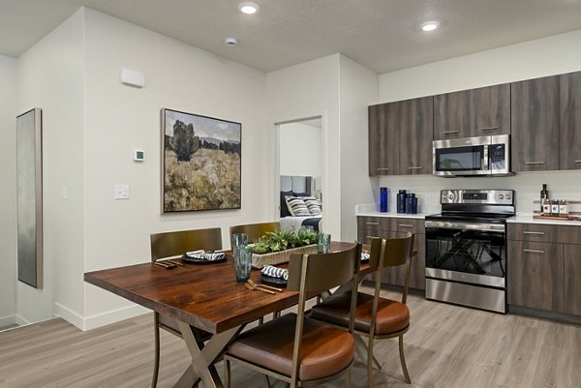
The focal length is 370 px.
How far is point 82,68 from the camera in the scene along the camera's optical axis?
3.05m

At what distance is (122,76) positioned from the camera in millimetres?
3250

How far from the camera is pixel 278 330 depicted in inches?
68.9

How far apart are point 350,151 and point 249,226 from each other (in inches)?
74.7

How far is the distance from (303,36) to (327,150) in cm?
121

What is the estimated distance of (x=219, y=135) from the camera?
13.4 ft

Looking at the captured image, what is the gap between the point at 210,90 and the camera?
403 centimetres

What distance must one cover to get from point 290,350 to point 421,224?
2.76 meters

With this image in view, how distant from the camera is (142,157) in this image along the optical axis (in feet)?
11.2

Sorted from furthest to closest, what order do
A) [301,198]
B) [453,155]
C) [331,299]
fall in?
1. [301,198]
2. [453,155]
3. [331,299]

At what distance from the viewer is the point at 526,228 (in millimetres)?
3316

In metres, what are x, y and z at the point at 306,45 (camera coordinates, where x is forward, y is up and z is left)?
(3.88, 1.54, -0.17)

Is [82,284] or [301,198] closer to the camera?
[82,284]

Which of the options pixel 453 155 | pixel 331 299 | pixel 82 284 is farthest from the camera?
pixel 453 155

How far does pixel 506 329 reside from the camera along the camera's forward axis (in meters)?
3.07

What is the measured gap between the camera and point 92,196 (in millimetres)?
3084

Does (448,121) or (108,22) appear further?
(448,121)

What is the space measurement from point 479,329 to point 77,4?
4.20 metres

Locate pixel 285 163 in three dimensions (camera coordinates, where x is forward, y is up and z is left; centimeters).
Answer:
(742, 62, 11)

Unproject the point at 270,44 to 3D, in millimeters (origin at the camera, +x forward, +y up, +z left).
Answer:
(3822, 1535, 203)

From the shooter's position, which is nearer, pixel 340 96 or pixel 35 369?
pixel 35 369

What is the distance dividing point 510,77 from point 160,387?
422cm

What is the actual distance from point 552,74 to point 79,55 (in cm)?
434
